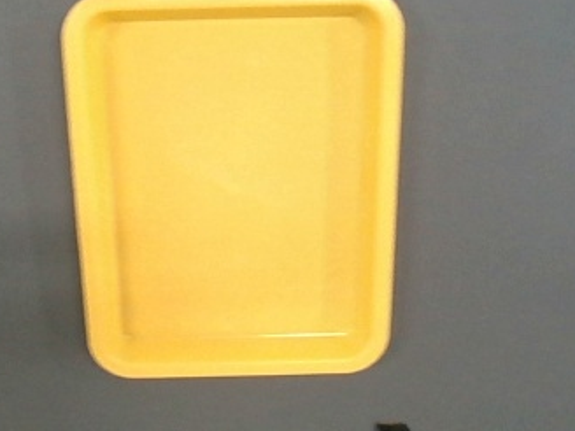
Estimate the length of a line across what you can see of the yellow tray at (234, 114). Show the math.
Physical size ≈ 26.6 cm
Opposite edges: (74, 186), (397, 178)
Size in pixels = √((397 - 74)² + (186 - 178)²) = 323 px
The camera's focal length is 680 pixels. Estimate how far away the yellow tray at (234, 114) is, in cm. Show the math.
Distance = focal length · physical size / size in pixels = 680 · 26.6 / 323 = 56.0 cm
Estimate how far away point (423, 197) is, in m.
0.594
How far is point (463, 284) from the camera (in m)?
0.617
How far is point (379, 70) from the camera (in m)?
0.542
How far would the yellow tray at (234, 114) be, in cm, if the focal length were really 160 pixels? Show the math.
Distance = focal length · physical size / size in pixels = 160 · 26.6 / 323 = 13.2 cm
